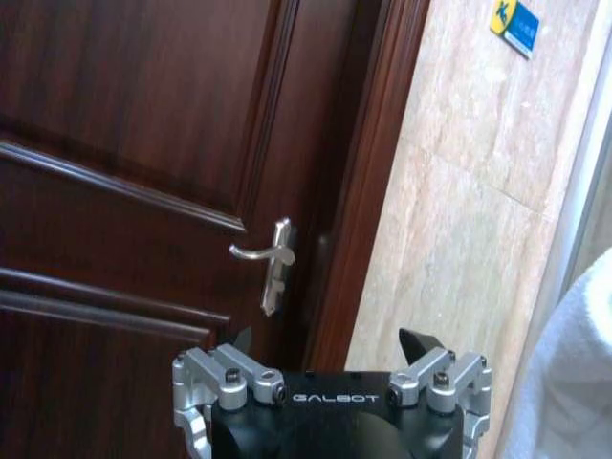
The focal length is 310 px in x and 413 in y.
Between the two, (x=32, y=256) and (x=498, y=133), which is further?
(x=498, y=133)

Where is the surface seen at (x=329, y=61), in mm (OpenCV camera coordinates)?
(37, -238, 577)

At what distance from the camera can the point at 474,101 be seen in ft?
1.93

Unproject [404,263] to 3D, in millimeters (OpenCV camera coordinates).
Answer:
(174, 43, 572)

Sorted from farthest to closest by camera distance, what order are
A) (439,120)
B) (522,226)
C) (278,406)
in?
1. (522,226)
2. (439,120)
3. (278,406)

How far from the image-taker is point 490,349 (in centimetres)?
68.1

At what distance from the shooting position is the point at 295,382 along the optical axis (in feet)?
0.43

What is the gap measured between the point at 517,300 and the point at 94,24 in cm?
88.3

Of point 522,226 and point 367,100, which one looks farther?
point 522,226

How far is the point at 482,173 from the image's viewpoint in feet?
2.01

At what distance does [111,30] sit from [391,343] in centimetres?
60.1

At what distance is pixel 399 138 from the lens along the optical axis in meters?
0.54

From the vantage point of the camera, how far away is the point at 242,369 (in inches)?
5.26

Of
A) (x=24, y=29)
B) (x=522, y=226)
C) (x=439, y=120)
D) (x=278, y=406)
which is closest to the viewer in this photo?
(x=278, y=406)

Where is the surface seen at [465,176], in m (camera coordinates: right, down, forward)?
(0.301, -0.081, 0.599)

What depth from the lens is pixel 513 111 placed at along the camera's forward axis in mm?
624

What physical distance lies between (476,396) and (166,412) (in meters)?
0.56

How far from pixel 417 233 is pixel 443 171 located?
100mm

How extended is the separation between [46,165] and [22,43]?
0.406ft

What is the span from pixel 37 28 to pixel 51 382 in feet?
1.28

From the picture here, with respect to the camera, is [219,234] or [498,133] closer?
[219,234]

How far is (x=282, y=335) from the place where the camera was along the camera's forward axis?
0.60 meters

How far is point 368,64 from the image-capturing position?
520 millimetres
